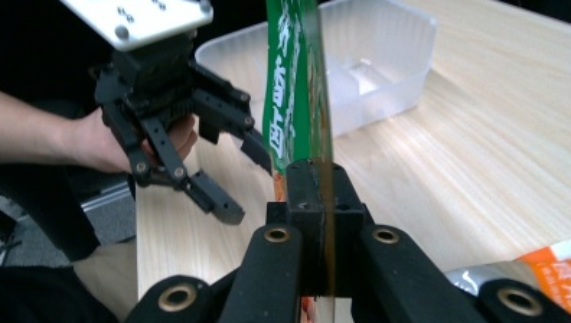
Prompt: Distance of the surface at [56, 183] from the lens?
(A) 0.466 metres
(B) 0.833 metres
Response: A

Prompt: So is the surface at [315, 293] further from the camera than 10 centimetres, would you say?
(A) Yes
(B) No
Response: B

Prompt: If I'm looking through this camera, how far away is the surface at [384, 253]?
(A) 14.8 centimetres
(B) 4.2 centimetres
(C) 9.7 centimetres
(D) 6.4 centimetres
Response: D

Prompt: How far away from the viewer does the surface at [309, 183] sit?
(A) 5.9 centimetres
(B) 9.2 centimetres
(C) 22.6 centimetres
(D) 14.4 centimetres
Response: B

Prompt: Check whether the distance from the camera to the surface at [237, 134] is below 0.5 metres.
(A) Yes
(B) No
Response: A

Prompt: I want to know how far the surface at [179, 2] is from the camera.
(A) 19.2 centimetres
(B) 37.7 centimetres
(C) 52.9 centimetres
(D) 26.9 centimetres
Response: A

